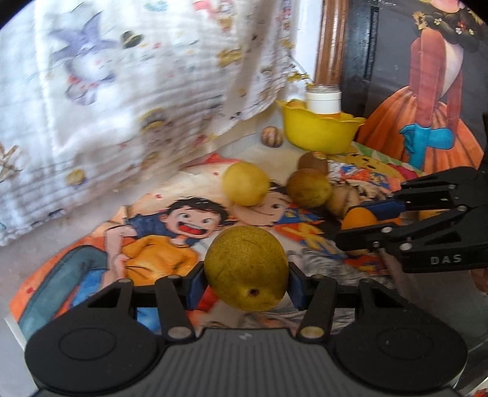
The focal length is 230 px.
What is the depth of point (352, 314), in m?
0.17
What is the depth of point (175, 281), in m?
0.10
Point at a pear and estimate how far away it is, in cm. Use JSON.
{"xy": [245, 268], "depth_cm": 11.3}
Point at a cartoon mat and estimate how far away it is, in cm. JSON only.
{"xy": [158, 244], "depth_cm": 21.2}
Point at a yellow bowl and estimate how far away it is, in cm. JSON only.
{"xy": [320, 134], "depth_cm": 44.3}
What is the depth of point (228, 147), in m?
0.41
